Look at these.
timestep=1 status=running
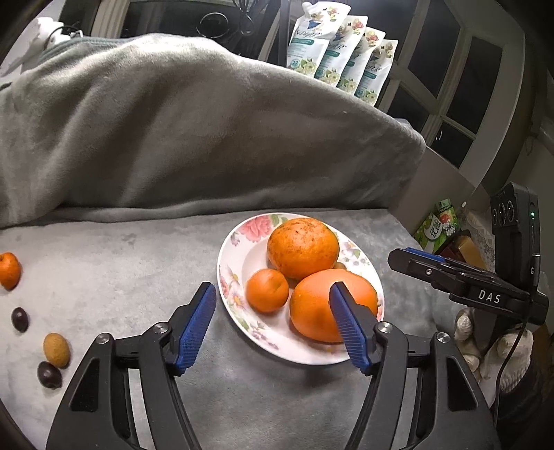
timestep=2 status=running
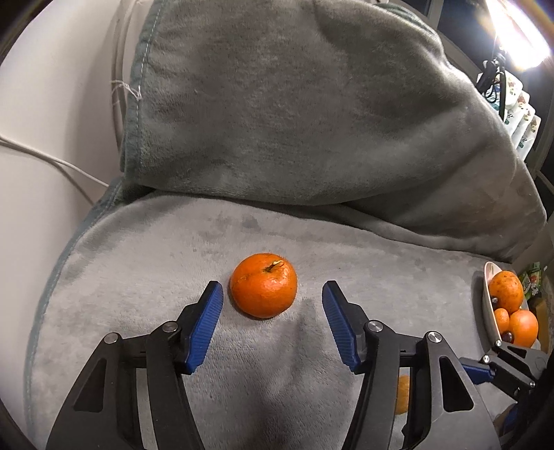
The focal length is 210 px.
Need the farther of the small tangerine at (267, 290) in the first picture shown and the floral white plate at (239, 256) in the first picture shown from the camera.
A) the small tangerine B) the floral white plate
B
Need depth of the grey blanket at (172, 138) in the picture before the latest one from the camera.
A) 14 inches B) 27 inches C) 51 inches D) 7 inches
D
